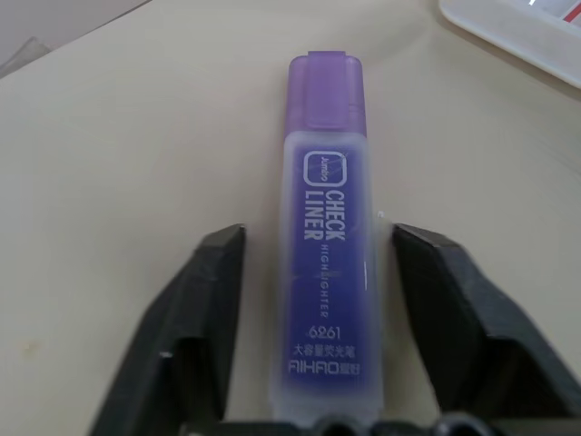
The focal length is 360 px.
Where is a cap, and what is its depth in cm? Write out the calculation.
Position in the image: (328, 86)
Opposite edges: (286, 92), (363, 93)
Span in pixels = √((363 − 286)² + (93 − 92)²) = 77 px
Physical span ≈ 2.5 cm
Distance = focal length × physical span / span in pixels = 360 × 2.5 / 77 = 11.7 cm
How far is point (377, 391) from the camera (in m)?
0.08
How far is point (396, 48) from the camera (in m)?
0.15
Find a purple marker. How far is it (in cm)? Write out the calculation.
Position in the image: (329, 272)
Opposite edges: (280, 238), (371, 237)
Span in pixels = √((371 − 280)² + (238 − 237)²) = 91 px
Physical span ≈ 2.4 cm
Distance = focal length × physical span / span in pixels = 360 × 2.4 / 91 = 9.5 cm
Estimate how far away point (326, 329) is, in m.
0.08
